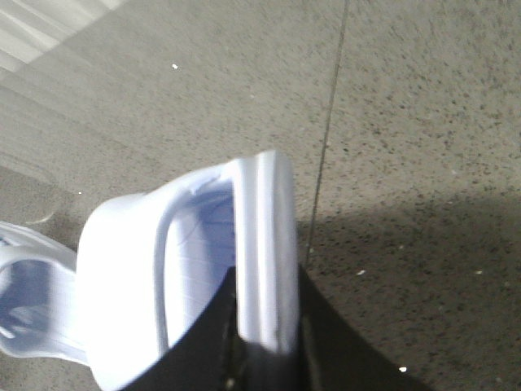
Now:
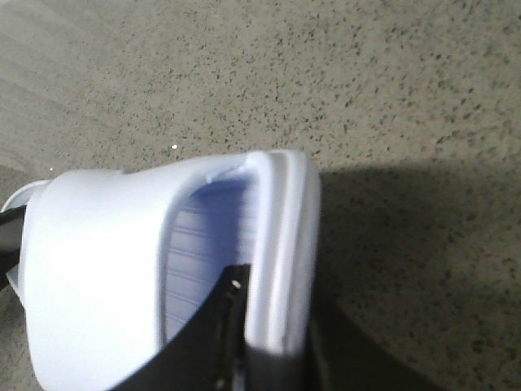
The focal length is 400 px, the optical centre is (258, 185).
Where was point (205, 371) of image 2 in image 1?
on the gripper
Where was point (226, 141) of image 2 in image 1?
hidden
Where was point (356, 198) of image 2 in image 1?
hidden
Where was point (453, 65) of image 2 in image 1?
[293, 160]
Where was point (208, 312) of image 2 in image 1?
on the gripper
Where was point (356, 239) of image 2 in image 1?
hidden
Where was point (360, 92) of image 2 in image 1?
hidden
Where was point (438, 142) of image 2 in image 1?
hidden
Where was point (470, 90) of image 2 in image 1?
[297, 174]
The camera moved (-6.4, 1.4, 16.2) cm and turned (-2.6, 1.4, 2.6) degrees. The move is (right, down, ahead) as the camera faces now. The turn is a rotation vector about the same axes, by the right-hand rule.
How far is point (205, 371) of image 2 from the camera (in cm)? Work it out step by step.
Match in image 1: it moves with the camera, so can't triangulate
Estimated depth ≈ 6.6 cm
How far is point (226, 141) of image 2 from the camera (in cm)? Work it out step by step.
Match in image 1: hidden, so can't triangulate
Estimated depth ≈ 25.1 cm
